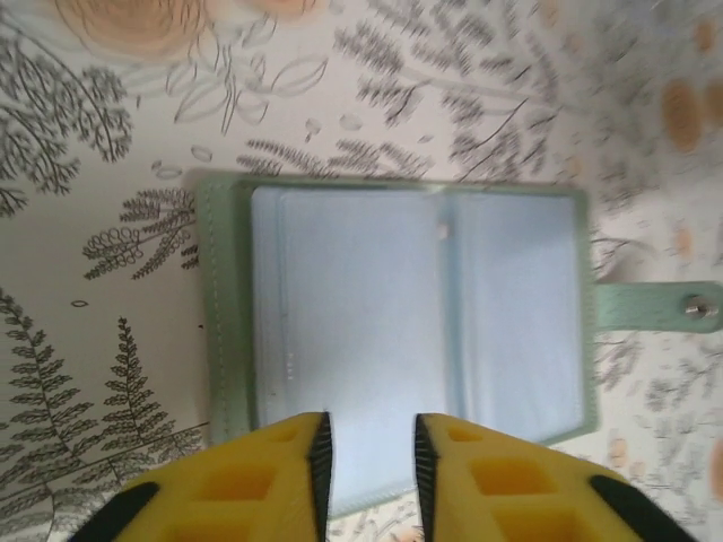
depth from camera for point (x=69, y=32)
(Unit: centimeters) 10.6
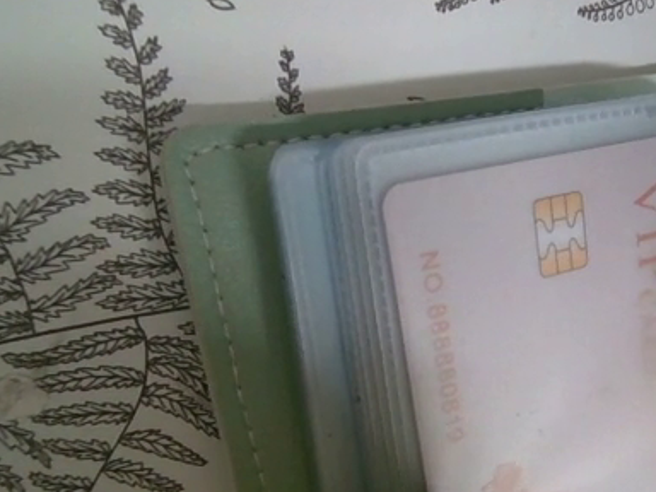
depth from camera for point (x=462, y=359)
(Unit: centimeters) 8.9
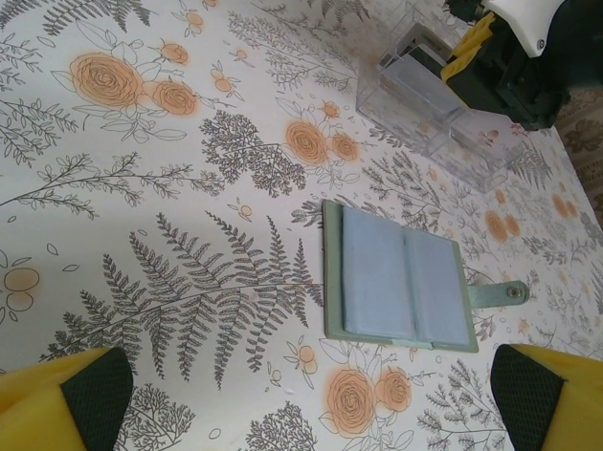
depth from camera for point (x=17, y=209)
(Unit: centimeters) 17.7
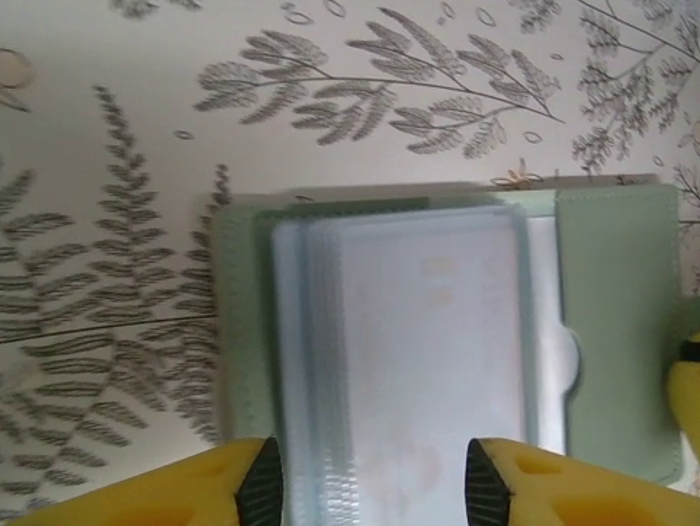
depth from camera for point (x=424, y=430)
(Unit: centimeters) 14.0
